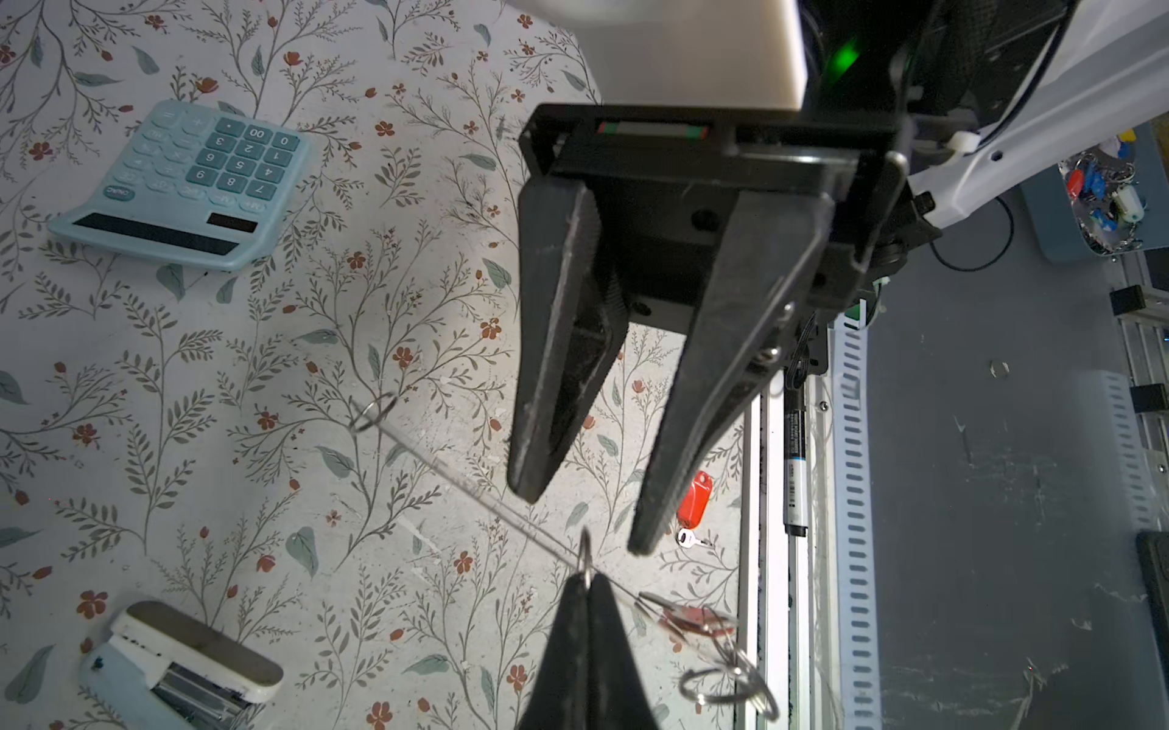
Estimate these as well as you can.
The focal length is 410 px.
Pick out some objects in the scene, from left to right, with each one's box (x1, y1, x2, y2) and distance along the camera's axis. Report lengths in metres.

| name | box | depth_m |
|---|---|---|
| light blue calculator | [49, 100, 312, 271] | 0.323 |
| black marker | [784, 388, 808, 537] | 0.371 |

